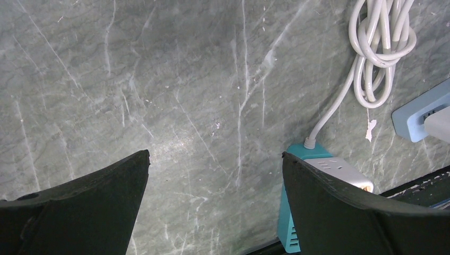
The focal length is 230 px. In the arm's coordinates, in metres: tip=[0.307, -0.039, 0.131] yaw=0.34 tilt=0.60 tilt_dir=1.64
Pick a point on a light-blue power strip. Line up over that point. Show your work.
Light-blue power strip: pixel (286, 232)
Spot straight below the gripper: (200, 111)
Error right in the picture ≈ 0.114 m
Error up in the picture ≈ -0.171 m
Picture right, in the arm's axes = (cos(yaw), sin(yaw)) = (cos(0.34), sin(0.34)) = (0.943, 0.333)
Picture up, in the arm's axes = (-sin(yaw), cos(yaw)) = (-0.333, 0.943)
Move = error right × picture right + error up × picture up = 0.114 × (0.943, 0.333) + (-0.171) × (-0.333, 0.943) = (0.164, -0.123) m
Goal = tip + move = (0.307, -0.039) + (0.164, -0.123) = (0.471, -0.162) m
Distance to move = √(0.164² + (-0.123)²) = 0.205 m
Already lined up (within 0.02 m)? 0.205 ≥ 0.02, so no
